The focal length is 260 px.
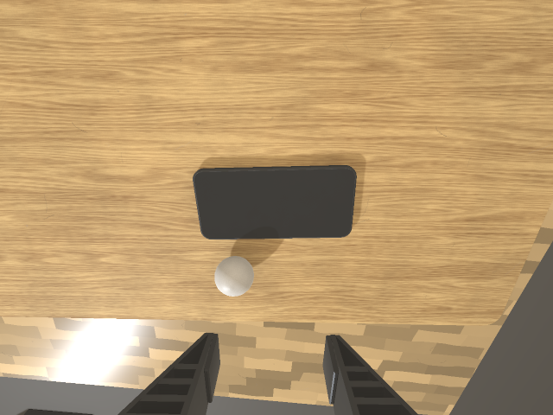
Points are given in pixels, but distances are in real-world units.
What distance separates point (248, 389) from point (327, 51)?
0.42m

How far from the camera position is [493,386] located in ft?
4.14

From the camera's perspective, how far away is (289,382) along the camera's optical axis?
36.0 cm

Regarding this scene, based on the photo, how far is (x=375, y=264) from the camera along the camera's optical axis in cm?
28.3

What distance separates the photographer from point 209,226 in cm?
25.9

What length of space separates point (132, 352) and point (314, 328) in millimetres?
239

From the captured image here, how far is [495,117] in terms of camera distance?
22.4cm

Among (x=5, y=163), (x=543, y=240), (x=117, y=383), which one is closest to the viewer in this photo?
(x=5, y=163)

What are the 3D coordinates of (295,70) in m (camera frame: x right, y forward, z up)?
(0.015, 0.212, 0.111)

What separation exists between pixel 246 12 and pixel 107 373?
18.08 inches

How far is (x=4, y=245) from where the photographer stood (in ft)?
0.92

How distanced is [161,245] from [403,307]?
0.925ft

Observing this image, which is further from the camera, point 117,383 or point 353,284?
point 117,383

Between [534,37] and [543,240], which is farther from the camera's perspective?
[543,240]

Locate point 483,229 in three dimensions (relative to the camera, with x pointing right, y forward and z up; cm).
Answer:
(20.9, 26.5, -2.2)

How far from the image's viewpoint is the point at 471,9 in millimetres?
195

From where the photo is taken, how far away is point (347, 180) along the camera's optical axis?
9.39 inches
